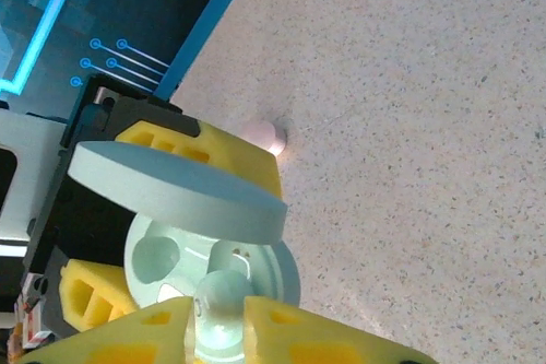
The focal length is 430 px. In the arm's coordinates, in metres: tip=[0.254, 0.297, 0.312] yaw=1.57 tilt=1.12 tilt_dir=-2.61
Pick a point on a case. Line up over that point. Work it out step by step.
Case: pixel (173, 253)
Spot straight below the gripper: (545, 338)
Error right in the image ≈ -0.032 m
Error up in the image ≈ 0.021 m
Image right, in the arm's axes = (cos(yaw), sin(yaw)) = (cos(1.57), sin(1.57)) = (0.001, 1.000)
Image up, in the arm's axes = (-sin(yaw), cos(yaw)) = (-1.000, 0.001)
Move = error right * image right + error up * image up = -0.032 * (0.001, 1.000) + 0.021 * (-1.000, 0.001) = (-0.021, -0.032) m
New position = tip + move = (0.254, 0.297) + (-0.021, -0.032) = (0.233, 0.265) m
Length of the move = sqrt((-0.021)^2 + (-0.032)^2) = 0.038 m
Lined up already (within 0.02 m)? 0.038 >= 0.02, so no
